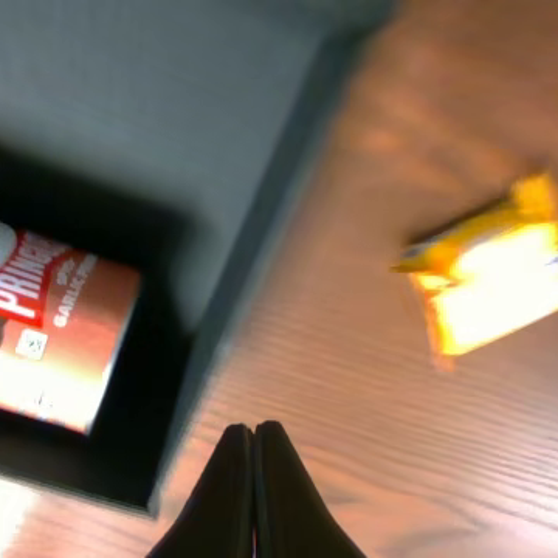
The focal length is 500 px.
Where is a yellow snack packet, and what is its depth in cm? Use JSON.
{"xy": [496, 272], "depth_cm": 20.4}
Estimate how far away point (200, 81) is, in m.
0.194
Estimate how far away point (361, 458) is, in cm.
27.8
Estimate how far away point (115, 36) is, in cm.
18.7
